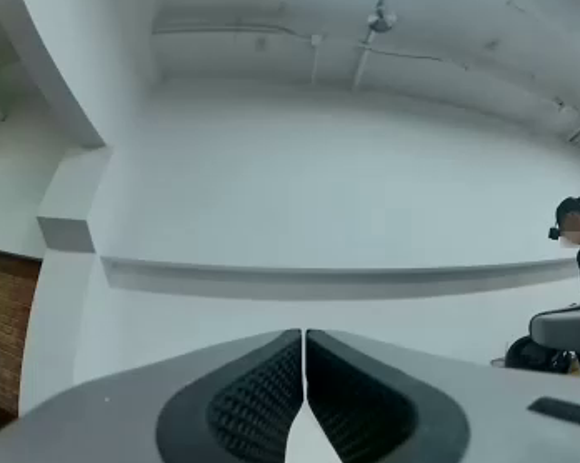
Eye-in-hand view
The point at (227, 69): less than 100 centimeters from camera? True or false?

False

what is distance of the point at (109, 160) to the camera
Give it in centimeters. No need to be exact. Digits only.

133

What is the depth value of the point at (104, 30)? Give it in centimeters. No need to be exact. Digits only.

106

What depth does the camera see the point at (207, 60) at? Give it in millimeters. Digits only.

1825

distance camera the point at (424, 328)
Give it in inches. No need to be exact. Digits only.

55

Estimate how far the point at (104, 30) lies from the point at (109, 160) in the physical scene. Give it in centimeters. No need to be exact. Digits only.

82

